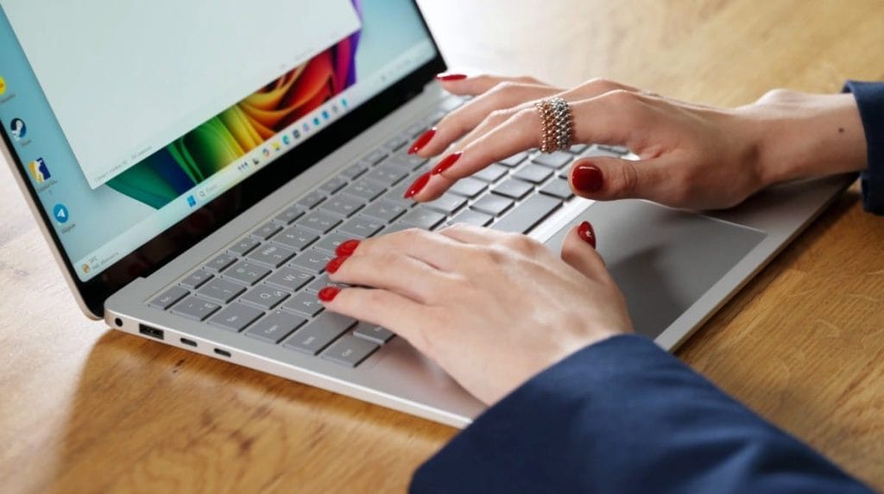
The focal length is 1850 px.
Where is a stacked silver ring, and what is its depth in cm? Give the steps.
Location: (555, 124)
Opposite edges: (554, 97), (556, 150)
Size in pixels = √((556 − 554)² + (150 − 97)²) = 53 px
Physical size ≈ 2.5 cm
Distance = focal length × physical size ÷ size in pixels = 1850 × 2.5 ÷ 53 = 87.3 cm
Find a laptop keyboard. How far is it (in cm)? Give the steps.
Location: (342, 214)
Opposite edges: (158, 309), (625, 150)
Size in pixels = √((625 − 158)² + (309 − 150)²) = 493 px
Physical size ≈ 23.5 cm
Distance = focal length × physical size ÷ size in pixels = 1850 × 23.5 ÷ 493 = 88.2 cm
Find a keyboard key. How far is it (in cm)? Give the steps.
Location: (319, 333)
Opposite edges: (286, 347), (356, 319)
Size in pixels = √((356 − 286)² + (347 − 319)²) = 75 px
Physical size ≈ 3.2 cm
Distance = focal length × physical size ÷ size in pixels = 1850 × 3.2 ÷ 75 = 78.9 cm
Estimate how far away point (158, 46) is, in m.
0.879
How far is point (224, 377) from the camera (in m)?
0.805
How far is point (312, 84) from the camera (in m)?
0.953
